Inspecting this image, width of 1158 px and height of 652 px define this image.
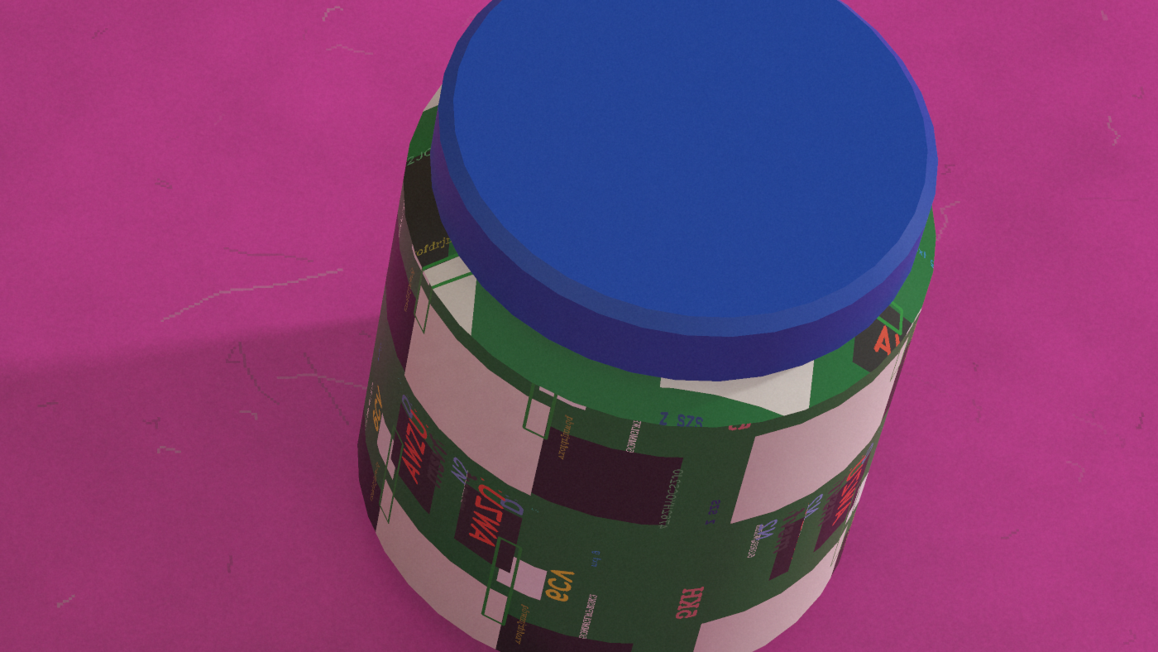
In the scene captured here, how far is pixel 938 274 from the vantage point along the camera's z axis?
0.816m

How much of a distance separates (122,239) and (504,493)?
0.360ft

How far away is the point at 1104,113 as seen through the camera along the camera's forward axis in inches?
33.20

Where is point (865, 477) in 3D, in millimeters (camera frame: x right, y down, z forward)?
(46, 24, 747)

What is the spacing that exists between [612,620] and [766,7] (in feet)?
0.325

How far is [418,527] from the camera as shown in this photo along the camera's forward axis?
2.435ft

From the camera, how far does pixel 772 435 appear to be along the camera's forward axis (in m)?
0.701

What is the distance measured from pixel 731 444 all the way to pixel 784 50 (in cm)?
6.2

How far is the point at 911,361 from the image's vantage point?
80.4 centimetres

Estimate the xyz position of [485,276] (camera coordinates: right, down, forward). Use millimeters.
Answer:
(-14, -7, 693)

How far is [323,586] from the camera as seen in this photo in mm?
759

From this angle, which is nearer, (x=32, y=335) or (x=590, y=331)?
(x=590, y=331)

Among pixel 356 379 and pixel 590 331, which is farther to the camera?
pixel 356 379

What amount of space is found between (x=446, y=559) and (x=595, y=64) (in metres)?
0.086

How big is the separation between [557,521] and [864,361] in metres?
0.054

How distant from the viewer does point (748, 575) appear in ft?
2.405

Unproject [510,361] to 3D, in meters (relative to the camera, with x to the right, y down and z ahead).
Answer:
(-0.010, 0.005, 0.696)

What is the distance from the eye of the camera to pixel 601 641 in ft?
2.428

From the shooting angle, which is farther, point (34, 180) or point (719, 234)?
point (34, 180)

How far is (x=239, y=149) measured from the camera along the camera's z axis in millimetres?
811

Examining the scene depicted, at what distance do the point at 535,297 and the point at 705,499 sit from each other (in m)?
0.046
